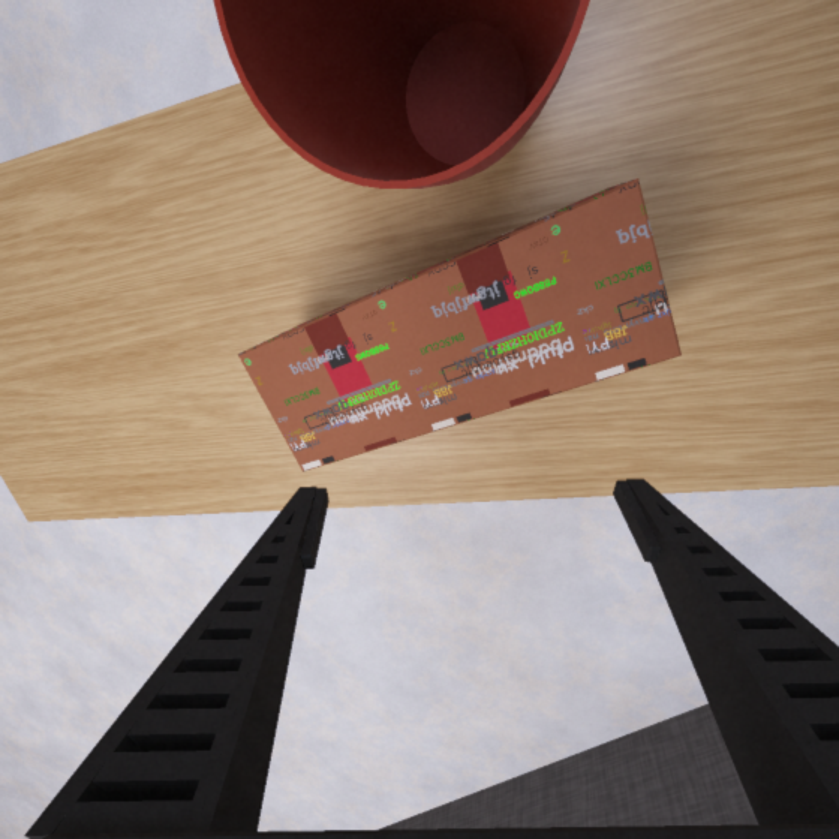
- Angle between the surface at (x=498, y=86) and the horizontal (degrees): 0
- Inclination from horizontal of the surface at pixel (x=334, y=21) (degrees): 83
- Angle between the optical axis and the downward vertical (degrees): 27
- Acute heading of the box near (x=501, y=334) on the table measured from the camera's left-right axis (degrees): 24
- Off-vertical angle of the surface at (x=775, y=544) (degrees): 90
